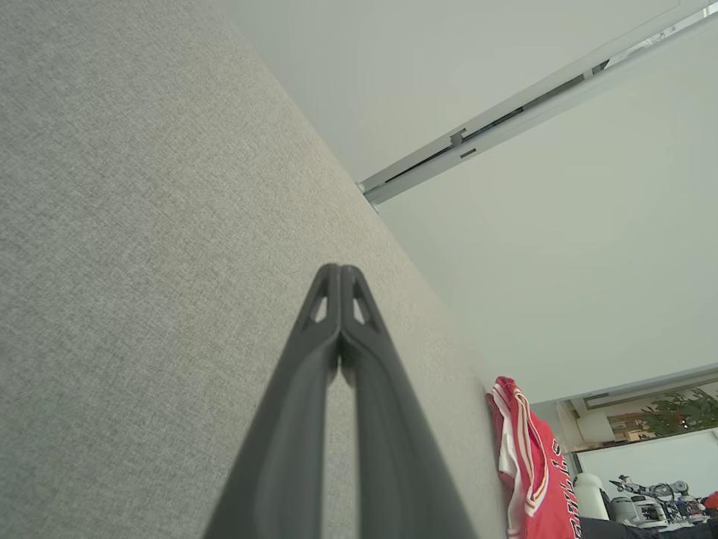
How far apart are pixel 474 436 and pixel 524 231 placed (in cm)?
61.3

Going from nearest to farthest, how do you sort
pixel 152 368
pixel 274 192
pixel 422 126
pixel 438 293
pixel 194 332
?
pixel 152 368
pixel 194 332
pixel 274 192
pixel 422 126
pixel 438 293

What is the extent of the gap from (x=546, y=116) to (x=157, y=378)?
0.826 m

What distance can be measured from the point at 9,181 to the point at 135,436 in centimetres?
12.2

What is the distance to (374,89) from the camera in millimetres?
738

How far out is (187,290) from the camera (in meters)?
0.193

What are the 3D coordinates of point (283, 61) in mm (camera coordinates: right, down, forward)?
(-152, -423, 710)

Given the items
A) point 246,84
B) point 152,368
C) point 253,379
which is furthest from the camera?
point 246,84

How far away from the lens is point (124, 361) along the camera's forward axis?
156 mm

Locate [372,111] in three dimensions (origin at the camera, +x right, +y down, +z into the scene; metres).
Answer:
(0.029, -0.338, 0.770)

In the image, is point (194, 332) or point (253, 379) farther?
point (253, 379)

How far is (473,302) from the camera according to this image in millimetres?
1114

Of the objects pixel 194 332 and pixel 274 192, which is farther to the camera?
pixel 274 192

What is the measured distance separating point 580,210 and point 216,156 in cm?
88.9

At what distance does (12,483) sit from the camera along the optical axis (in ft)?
0.382

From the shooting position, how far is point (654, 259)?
3.098ft

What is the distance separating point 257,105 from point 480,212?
71.1 cm

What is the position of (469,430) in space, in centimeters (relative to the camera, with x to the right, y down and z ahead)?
(13.7, 20.0, 47.2)

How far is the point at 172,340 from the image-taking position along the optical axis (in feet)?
0.583

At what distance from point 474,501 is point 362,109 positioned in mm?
703

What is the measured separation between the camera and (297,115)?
40.2cm

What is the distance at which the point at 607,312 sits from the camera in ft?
3.533
